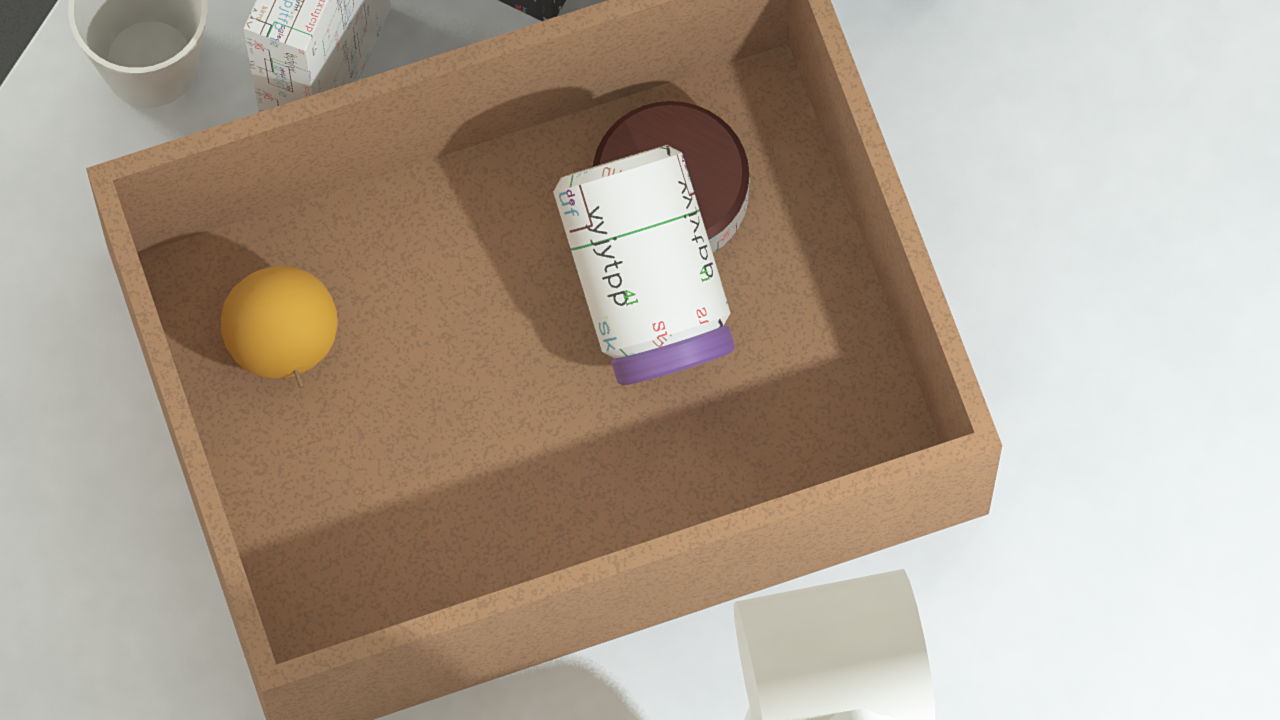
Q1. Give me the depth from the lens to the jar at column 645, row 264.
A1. The image puts the jar at column 645, row 264 at a depth of 2.94 m.

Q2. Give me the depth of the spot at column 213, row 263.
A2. The image puts the spot at column 213, row 263 at a depth of 3.04 m.

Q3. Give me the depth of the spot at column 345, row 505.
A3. The image puts the spot at column 345, row 505 at a depth of 3.00 m.

